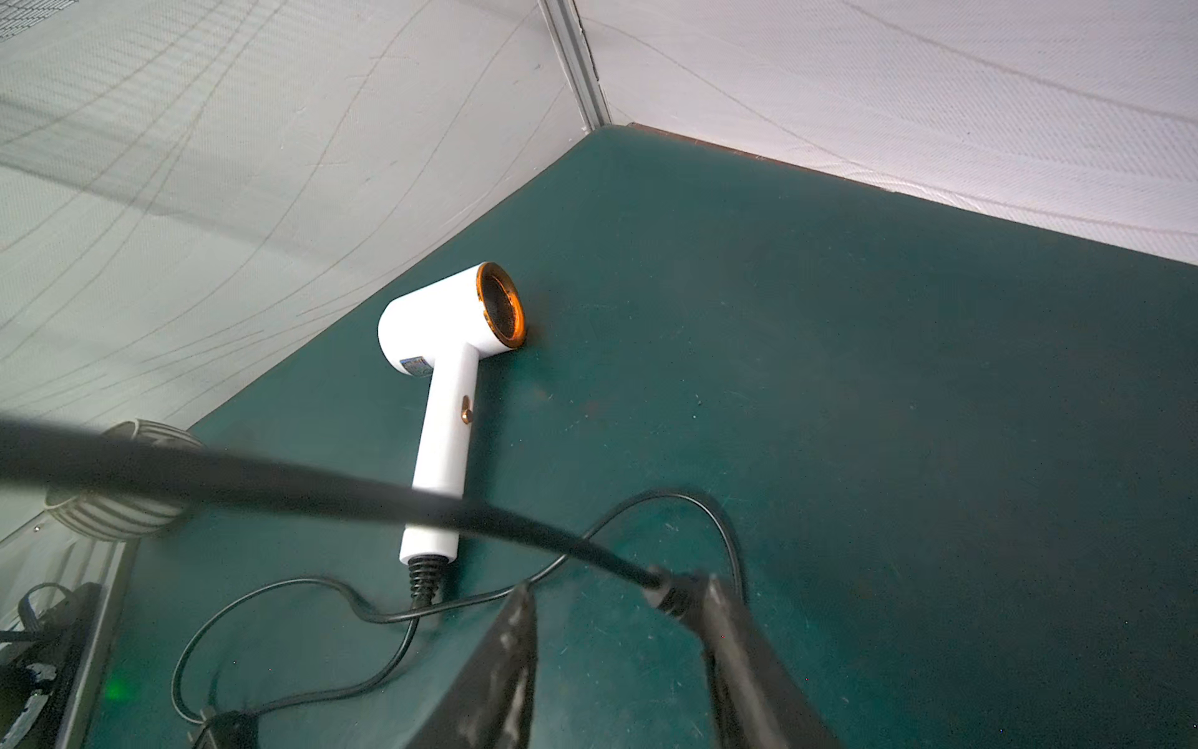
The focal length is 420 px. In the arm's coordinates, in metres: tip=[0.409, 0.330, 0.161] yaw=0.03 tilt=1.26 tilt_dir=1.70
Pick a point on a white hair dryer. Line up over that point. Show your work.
White hair dryer: at (451, 323)
Spot straight below the gripper: (711, 711)
Offset right in the picture ~ -0.178 m
Offset up in the picture ~ 0.249 m
Picture right, in the arm's axes = (cos(yaw), sin(yaw)) = (cos(0.03), sin(0.03)) = (1.000, 0.030)
Picture up, in the arm's axes = (-sin(yaw), cos(yaw)) = (-0.030, 1.000)
Move = offset right * picture right + offset up * picture up = -0.178 * (1.000, 0.030) + 0.249 * (-0.030, 1.000) = (-0.185, 0.244) m
Target = tip + move = (0.409, 0.330) + (-0.185, 0.244) = (0.224, 0.574) m
Length of the move = sqrt((-0.185)**2 + 0.244**2) = 0.306 m
Lined up before the move (within 0.02 m)? 0.306 >= 0.02, so no
